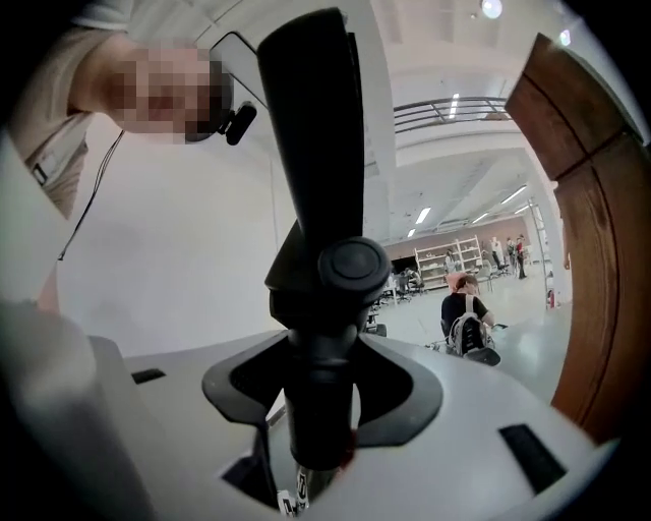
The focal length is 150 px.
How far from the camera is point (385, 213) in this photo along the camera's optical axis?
153.96 inches

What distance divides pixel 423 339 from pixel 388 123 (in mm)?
3175

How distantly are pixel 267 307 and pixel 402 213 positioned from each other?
4.22 m

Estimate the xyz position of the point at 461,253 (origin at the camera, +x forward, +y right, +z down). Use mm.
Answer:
(5308, 5788, -198)

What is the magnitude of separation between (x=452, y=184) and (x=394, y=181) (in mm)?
1622

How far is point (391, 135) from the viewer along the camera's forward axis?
49.26 inches

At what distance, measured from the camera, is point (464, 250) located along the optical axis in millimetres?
5249

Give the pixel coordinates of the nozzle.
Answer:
[316,174]

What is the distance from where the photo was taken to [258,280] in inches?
44.03

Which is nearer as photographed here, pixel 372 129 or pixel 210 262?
pixel 210 262

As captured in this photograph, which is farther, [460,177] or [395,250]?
[395,250]

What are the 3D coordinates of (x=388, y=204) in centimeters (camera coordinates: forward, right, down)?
(336.9, 147.1, -128.8)

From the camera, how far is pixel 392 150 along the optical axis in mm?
1476

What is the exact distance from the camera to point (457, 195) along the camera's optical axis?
9.981 ft

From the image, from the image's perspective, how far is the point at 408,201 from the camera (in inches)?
132.47

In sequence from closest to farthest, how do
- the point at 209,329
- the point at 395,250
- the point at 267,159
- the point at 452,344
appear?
the point at 209,329, the point at 452,344, the point at 267,159, the point at 395,250

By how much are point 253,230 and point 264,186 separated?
53.0 cm

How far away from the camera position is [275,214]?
1.46 m
